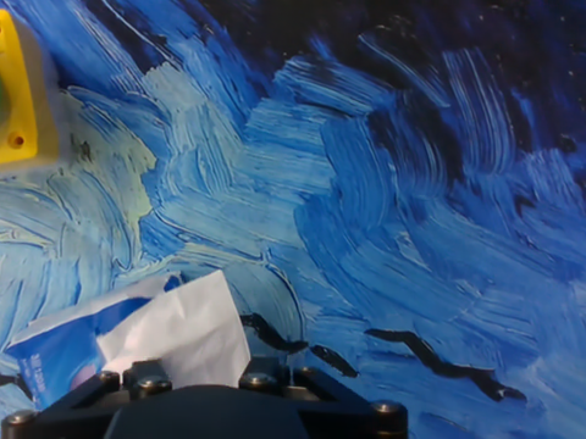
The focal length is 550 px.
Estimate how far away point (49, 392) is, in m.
0.263
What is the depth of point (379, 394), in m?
0.313
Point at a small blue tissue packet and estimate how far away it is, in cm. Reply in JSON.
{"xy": [55, 351], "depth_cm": 26.7}
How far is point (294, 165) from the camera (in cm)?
31.3
